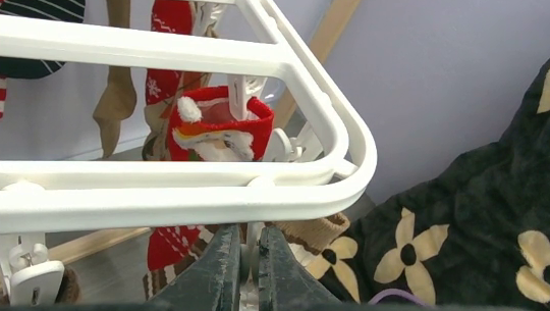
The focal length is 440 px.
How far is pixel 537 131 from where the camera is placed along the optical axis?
56.1cm

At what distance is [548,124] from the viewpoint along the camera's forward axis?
0.541 m

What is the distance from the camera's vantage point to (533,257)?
515mm

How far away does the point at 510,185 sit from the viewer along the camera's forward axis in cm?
55.6

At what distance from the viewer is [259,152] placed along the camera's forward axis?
26.8 cm

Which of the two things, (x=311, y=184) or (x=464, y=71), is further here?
(x=464, y=71)

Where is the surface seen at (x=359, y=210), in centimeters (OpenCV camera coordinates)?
(16.2, 10.7, 85.7)

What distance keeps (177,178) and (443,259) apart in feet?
1.788

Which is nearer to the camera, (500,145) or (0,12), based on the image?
(0,12)

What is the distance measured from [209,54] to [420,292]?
0.550m

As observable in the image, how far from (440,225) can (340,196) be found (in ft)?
1.694

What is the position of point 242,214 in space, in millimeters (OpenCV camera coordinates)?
(-12, 21, 156)

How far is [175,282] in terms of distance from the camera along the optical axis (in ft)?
0.297

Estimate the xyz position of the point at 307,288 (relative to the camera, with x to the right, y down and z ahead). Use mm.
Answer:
(6, 27, 89)

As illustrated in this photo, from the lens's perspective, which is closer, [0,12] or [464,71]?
[0,12]

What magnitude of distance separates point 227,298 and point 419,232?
623 mm

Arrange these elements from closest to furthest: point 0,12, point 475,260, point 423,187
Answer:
point 0,12, point 475,260, point 423,187

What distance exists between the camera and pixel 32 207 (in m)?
0.123

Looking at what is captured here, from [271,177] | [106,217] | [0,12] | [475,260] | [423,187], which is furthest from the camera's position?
[423,187]

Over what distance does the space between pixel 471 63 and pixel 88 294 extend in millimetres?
664

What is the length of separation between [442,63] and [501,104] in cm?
11.5

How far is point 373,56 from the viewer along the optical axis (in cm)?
83.7

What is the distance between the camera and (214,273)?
0.314 feet
